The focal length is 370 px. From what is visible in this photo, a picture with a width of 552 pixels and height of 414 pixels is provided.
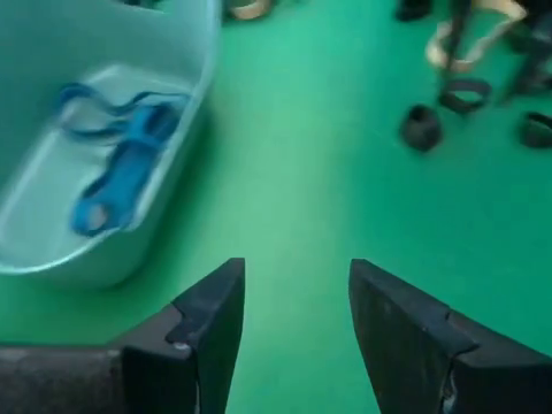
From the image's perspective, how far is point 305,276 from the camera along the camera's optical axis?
0.33 m

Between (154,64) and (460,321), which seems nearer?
(460,321)

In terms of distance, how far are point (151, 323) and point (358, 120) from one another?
37.4 cm

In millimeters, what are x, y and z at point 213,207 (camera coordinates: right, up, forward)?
(-59, -1, 349)

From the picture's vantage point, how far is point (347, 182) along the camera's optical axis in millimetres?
370

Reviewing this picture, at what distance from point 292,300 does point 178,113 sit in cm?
21.7

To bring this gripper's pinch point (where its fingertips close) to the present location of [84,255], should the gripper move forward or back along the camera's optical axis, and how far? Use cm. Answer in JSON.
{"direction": "forward", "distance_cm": 10.0}

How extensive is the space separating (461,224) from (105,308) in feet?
1.08

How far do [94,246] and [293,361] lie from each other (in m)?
0.18

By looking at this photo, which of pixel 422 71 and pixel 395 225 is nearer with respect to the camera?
pixel 395 225

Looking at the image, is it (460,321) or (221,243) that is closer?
(460,321)

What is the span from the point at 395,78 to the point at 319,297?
0.27m

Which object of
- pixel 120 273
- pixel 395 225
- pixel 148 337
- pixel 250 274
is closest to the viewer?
pixel 148 337

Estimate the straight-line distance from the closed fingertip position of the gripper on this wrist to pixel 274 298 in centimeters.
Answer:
21.4

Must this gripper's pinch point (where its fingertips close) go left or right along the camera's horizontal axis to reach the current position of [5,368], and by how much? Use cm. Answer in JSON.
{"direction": "left", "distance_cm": 2.9}

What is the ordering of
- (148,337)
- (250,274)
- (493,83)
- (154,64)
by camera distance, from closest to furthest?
(148,337) → (250,274) → (154,64) → (493,83)

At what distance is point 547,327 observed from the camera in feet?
1.05

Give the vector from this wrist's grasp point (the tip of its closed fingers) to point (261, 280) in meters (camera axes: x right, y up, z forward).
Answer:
(-0.017, -0.043, 0.212)

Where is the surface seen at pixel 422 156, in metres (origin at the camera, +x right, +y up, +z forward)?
(0.149, 0.051, 0.388)

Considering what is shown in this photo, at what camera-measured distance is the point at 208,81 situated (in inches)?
12.62

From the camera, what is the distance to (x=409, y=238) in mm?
348

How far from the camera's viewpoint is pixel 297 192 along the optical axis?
14.22 inches

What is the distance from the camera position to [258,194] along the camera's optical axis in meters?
0.36

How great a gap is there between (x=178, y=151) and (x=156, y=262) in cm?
10.0

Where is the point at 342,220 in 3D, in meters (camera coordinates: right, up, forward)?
(0.061, -0.012, 0.351)

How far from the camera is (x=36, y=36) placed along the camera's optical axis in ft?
1.10

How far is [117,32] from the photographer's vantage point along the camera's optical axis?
0.37m
